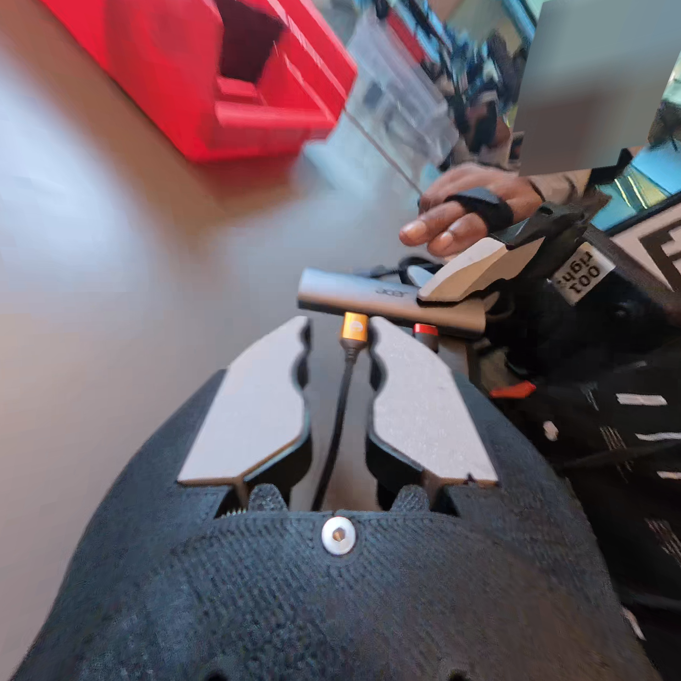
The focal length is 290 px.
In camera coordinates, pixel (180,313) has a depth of one hundred eighty-five millimetres.
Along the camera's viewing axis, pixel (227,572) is forty-five millimetres out.
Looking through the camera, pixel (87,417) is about one hundred thirty-six millimetres away.
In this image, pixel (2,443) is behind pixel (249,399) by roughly thirty-four millimetres.
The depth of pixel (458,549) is forty-eight millimetres.
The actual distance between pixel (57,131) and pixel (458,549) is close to two hundred ninety-eight millimetres.
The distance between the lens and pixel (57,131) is one hundred eighty-five millimetres.
